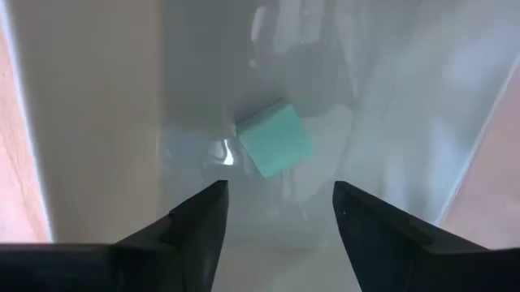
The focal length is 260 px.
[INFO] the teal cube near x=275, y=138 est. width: 2.9 centimeters
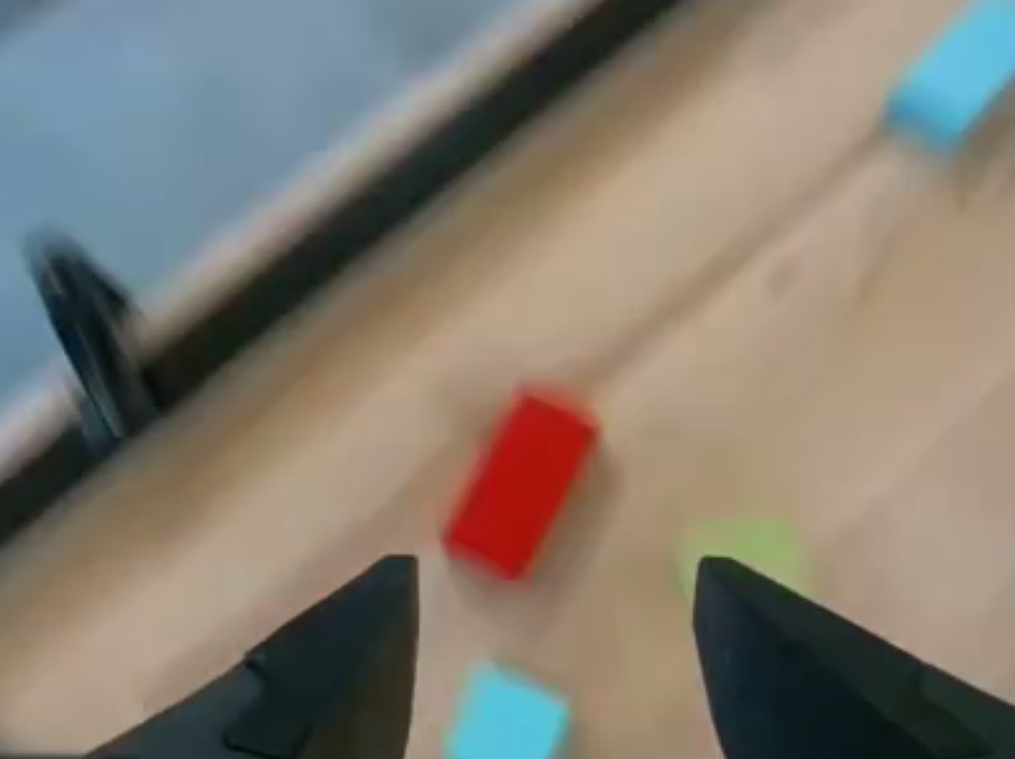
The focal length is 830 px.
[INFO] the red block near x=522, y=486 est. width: 3.0 centimeters
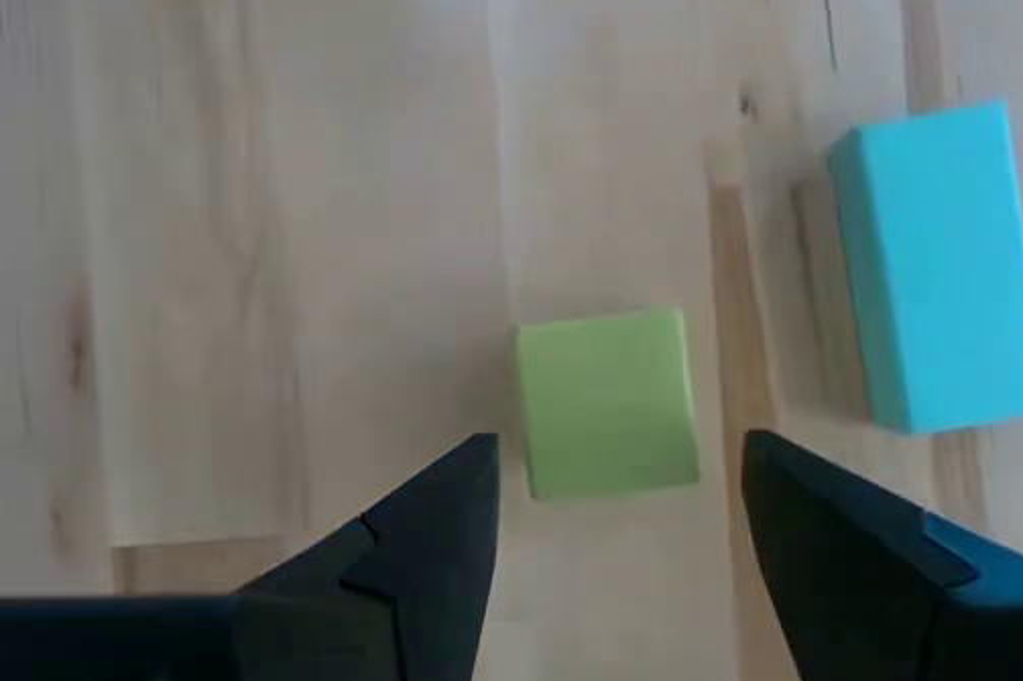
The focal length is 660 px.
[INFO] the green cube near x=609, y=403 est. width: 3.0 centimeters
